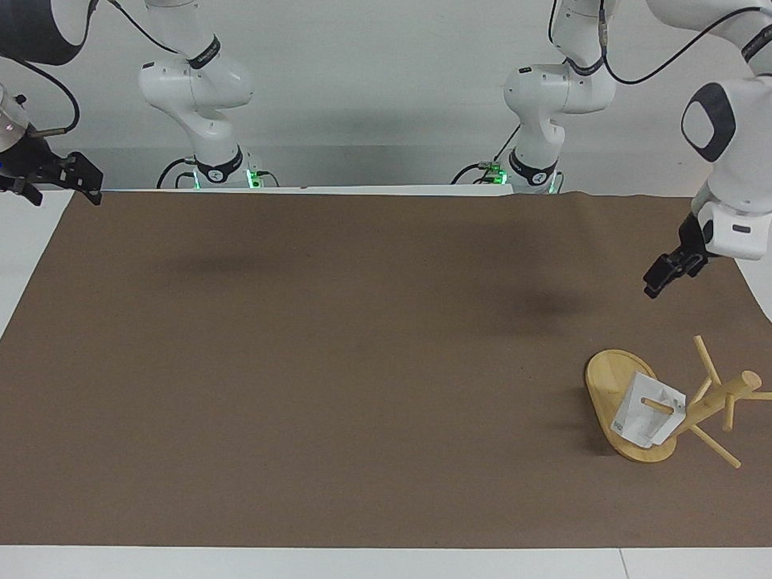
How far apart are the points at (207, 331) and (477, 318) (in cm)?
55.8
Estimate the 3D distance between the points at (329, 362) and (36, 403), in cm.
54.0
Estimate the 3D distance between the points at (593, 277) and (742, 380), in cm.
47.7
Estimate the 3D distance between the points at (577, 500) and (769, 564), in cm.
30.0
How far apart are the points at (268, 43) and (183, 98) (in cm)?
57.4
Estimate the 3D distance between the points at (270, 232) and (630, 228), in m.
0.86
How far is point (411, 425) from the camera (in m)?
0.90
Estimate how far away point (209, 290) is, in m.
1.07
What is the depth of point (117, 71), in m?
1.60
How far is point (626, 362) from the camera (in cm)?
96.8
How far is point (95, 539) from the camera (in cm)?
78.2
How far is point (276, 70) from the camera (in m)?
1.62
